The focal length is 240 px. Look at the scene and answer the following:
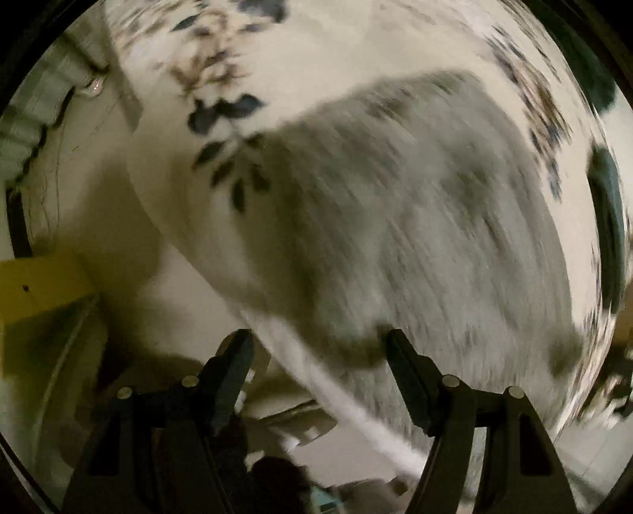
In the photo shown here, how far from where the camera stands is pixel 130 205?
0.430 m

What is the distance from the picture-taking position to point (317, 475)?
0.542m

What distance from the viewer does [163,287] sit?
0.444 metres

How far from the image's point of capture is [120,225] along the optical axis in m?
0.417

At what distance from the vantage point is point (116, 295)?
40.1 centimetres

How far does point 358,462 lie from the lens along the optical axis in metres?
0.576

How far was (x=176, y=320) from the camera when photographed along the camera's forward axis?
1.473 feet

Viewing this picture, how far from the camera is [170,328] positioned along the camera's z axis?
0.443 metres

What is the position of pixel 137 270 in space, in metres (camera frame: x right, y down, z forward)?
(-0.397, 0.004, 0.427)

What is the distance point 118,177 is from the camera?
0.414m
